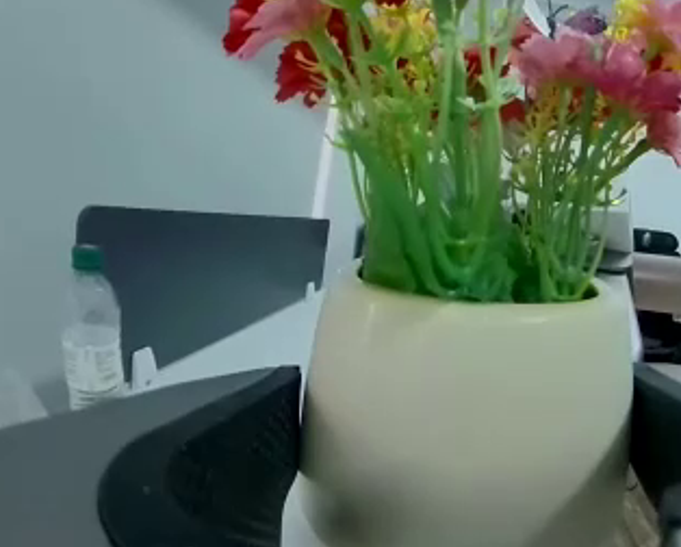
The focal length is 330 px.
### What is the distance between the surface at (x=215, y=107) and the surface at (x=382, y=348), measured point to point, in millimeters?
They're about 1003 mm apart.

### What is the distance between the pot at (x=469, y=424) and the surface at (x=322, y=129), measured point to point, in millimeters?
They're about 1525 mm apart.

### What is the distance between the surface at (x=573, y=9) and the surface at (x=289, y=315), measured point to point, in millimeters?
They're about 2682 mm apart.

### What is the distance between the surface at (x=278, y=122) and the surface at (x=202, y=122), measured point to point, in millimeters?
They're about 357 mm apart.

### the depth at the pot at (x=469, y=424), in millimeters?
Approximately 58 mm.

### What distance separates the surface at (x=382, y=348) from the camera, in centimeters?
It's roughly 6.7 cm from the lens.

